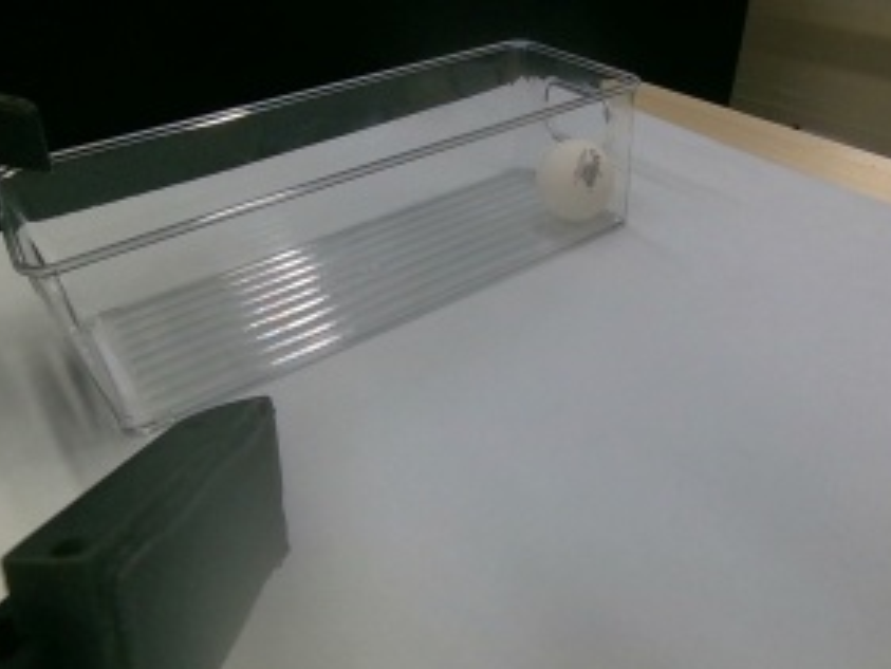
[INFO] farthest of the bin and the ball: The ball.
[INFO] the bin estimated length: 24.6 cm.
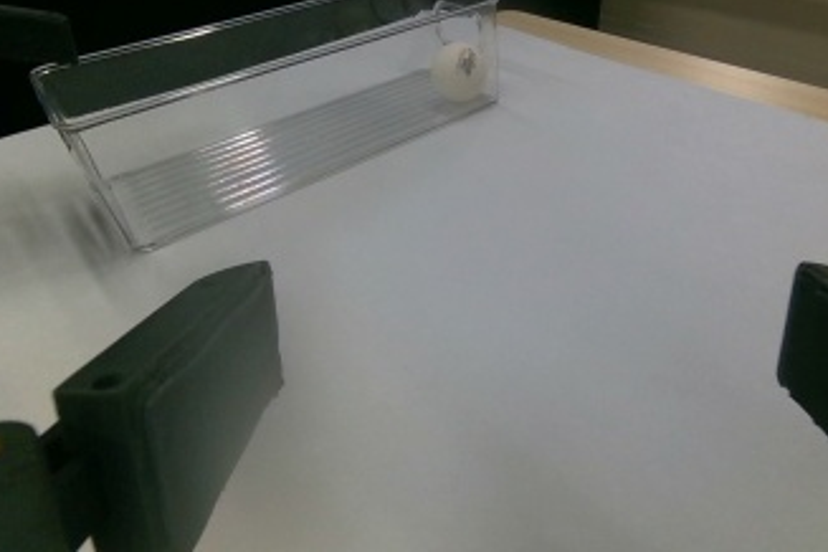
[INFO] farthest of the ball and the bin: The ball.
